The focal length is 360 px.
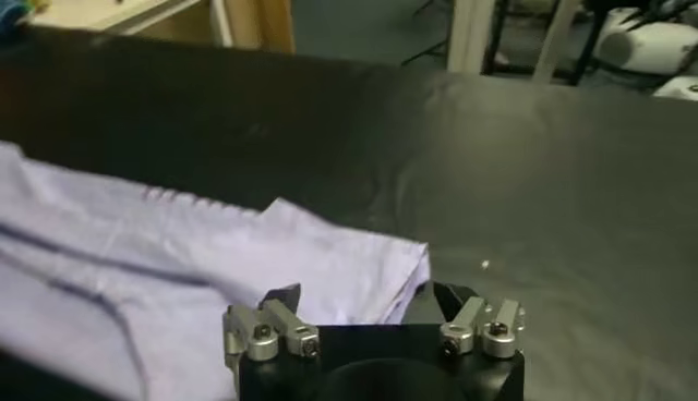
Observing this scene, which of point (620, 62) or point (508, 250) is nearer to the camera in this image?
point (508, 250)

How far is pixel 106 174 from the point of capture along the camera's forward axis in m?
0.427

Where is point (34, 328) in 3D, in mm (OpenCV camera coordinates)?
(-260, 100, 292)

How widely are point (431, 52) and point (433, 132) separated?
6.932ft

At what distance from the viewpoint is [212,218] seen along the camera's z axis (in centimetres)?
35.7

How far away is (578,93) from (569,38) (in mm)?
2718

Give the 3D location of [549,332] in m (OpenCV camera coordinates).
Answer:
(0.155, 0.098, 0.278)

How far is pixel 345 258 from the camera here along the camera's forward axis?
0.314m

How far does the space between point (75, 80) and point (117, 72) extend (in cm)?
6.5

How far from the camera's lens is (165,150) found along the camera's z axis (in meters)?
0.457

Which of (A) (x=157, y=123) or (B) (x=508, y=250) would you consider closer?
(B) (x=508, y=250)

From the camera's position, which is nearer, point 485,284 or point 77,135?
point 485,284

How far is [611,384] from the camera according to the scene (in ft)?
0.824

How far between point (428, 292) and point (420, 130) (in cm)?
24.1

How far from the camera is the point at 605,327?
0.280m

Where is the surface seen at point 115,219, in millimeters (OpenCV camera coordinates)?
(-239, 13, 360)

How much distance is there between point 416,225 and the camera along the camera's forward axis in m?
0.359

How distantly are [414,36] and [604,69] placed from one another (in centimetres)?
131.6

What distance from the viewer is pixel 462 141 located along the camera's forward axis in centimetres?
45.3

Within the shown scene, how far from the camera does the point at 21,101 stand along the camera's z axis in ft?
1.817

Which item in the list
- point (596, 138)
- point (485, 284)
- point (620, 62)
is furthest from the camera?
point (620, 62)

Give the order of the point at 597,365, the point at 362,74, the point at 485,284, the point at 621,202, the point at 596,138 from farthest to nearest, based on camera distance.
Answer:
the point at 362,74
the point at 596,138
the point at 621,202
the point at 485,284
the point at 597,365

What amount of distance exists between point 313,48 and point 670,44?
2237 millimetres
